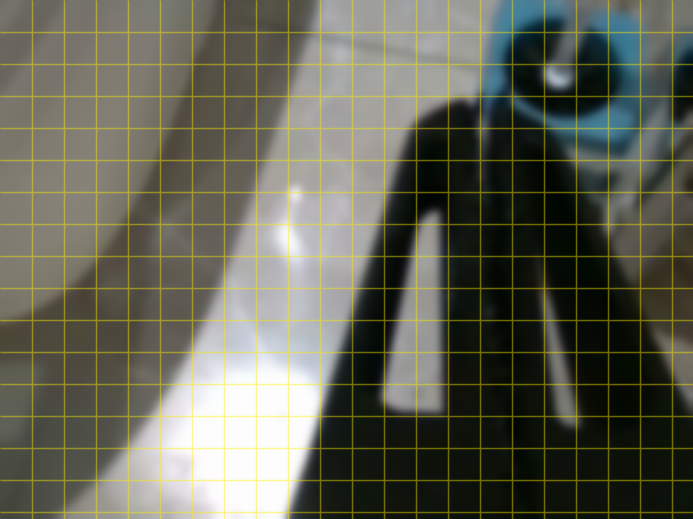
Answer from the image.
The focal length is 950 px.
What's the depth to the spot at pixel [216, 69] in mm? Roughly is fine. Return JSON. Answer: {"estimate_mm": 803}
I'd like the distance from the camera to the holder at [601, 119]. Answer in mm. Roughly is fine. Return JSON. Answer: {"estimate_mm": 591}
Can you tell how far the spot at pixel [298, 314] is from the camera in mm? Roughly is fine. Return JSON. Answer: {"estimate_mm": 735}
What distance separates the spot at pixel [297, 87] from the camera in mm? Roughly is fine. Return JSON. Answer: {"estimate_mm": 799}
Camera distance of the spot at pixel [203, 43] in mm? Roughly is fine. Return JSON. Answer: {"estimate_mm": 817}
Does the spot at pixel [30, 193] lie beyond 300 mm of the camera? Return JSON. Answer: {"estimate": true}
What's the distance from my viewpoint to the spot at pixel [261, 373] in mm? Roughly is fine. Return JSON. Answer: {"estimate_mm": 722}
